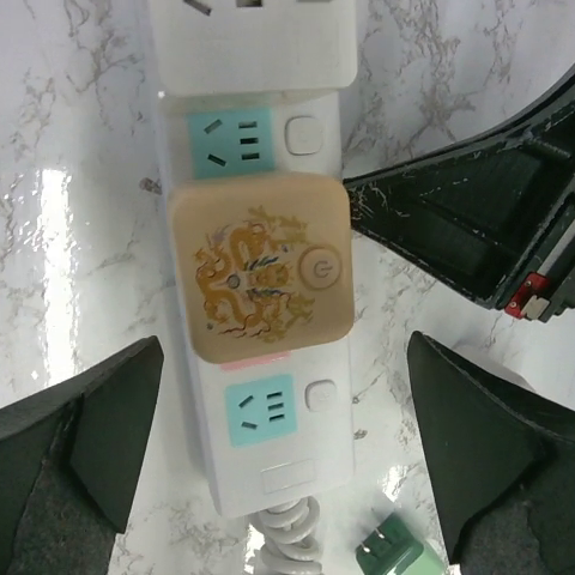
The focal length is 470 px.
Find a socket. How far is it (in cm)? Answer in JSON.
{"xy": [264, 422], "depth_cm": 23.1}
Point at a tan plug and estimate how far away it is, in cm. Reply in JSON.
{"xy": [259, 267], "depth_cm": 14.4}
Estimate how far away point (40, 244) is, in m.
0.208
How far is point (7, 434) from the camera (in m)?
0.075
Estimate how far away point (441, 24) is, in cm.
23.6
